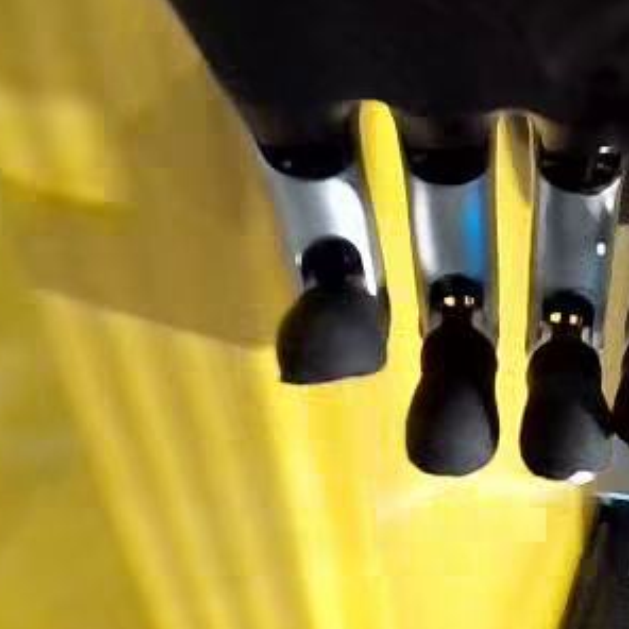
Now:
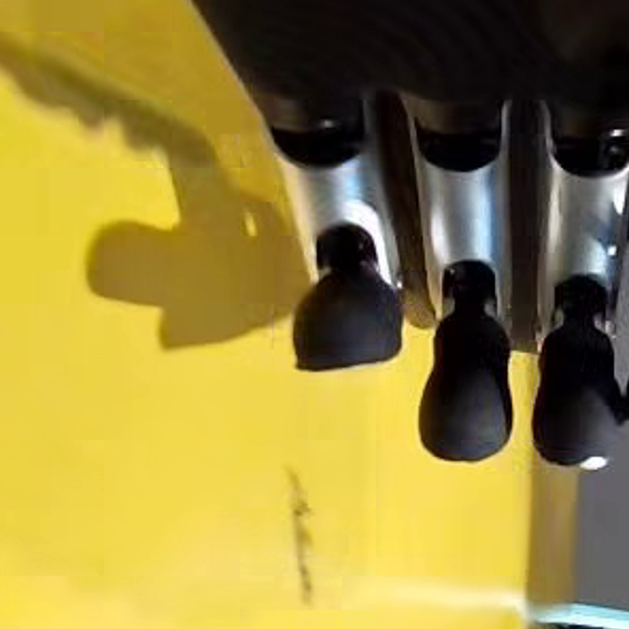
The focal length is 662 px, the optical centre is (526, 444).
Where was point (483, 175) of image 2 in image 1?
moved
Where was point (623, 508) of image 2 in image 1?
out of view
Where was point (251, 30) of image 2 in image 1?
on the gripper
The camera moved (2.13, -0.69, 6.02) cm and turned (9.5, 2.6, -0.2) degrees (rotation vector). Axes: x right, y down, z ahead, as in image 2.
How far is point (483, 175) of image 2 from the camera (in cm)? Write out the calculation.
Same point in image 1: it moved, so can't triangulate
Depth by eye ≈ 9.4 cm
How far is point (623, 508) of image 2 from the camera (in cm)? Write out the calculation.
Same point in image 1: out of view, so can't triangulate
Depth by eye ≈ 79.4 cm
